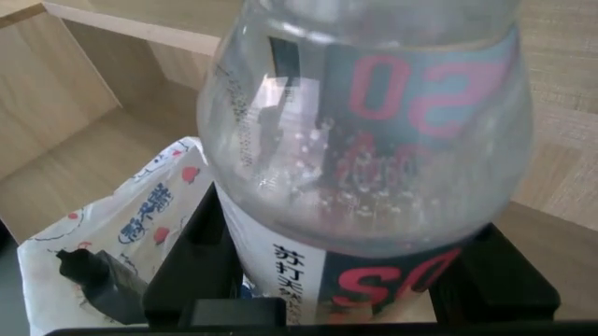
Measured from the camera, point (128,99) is 80.4 cm away.
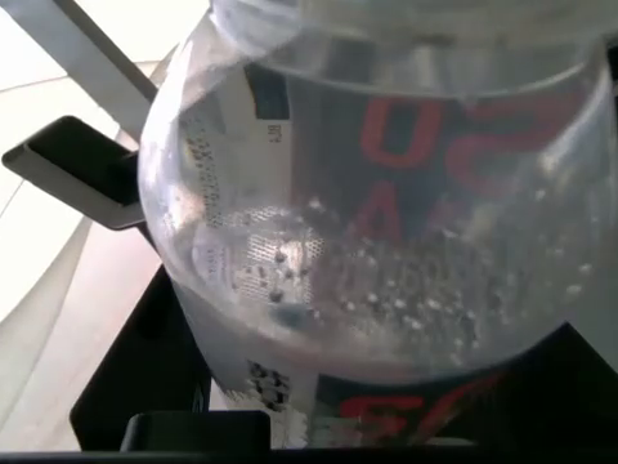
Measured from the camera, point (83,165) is 26.1 cm away.
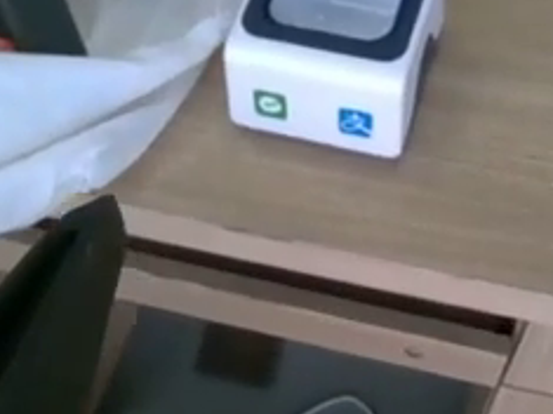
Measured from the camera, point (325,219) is 39.5 cm away.
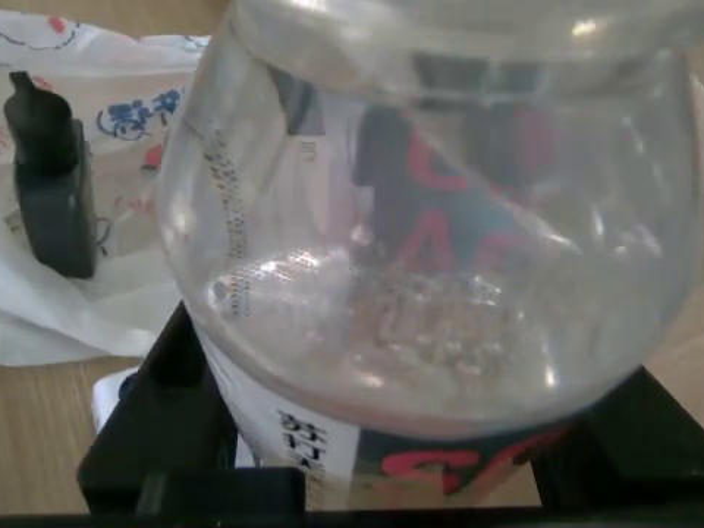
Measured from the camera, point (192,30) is 53.0 cm away.
